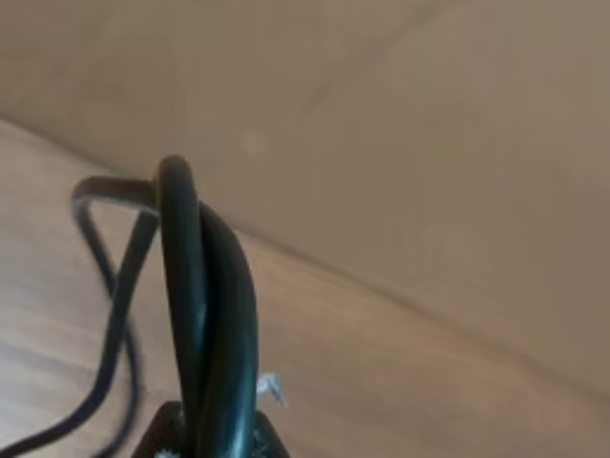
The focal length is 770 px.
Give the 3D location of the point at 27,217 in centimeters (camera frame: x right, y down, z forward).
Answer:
(-20.5, -0.9, 55.3)

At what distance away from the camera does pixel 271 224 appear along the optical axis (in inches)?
26.83

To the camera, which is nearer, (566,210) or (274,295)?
(566,210)

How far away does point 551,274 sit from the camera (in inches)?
28.76

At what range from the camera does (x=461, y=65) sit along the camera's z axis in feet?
1.625

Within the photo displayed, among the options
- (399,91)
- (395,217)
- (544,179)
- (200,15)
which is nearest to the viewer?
(200,15)

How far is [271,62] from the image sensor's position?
19.75 inches

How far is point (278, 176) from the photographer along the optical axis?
2.023ft

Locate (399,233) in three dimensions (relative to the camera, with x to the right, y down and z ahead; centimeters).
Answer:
(8.0, 0.3, 68.4)

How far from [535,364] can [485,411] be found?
0.121m

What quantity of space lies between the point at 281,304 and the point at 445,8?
12.82 inches

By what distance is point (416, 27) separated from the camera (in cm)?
46.8

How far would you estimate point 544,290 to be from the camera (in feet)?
2.492

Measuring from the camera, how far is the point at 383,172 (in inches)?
23.71

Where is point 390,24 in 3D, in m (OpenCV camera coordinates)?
(0.051, -0.124, 0.467)

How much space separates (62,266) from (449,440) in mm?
425

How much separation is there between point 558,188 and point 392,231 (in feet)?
0.464

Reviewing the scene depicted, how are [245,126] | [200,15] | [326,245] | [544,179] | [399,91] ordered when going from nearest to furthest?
1. [200,15]
2. [399,91]
3. [245,126]
4. [544,179]
5. [326,245]

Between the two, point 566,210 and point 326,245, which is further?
point 326,245

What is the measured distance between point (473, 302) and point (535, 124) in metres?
0.289

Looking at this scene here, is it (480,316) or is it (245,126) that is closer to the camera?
(245,126)

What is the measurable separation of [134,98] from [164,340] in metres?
0.191

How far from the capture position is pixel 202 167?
612 millimetres
